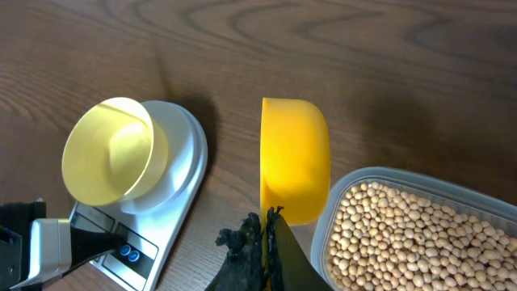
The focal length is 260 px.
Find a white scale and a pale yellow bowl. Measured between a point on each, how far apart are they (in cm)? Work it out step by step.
White scale: at (146, 218), depth ≈ 30.7 cm
Pale yellow bowl: at (115, 154), depth ≈ 32.4 cm
Gap across the image ≈ 8.7 cm
Depth gap = 32.4 - 30.7 = 1.7 cm
Straight-line distance = √(gap across the image² + depth gap²) = √(8.7² + 1.7²) = 8.9 cm
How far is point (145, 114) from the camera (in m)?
0.281
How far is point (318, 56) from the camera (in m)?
0.334
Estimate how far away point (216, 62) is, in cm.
37.5
